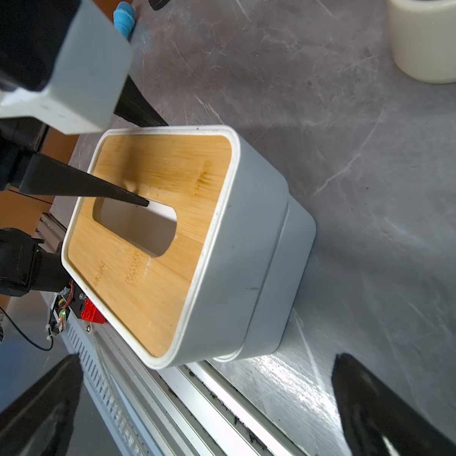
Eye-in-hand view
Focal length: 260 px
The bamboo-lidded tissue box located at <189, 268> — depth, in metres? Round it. about 0.13 m
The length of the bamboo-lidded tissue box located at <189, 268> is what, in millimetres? about 208 mm
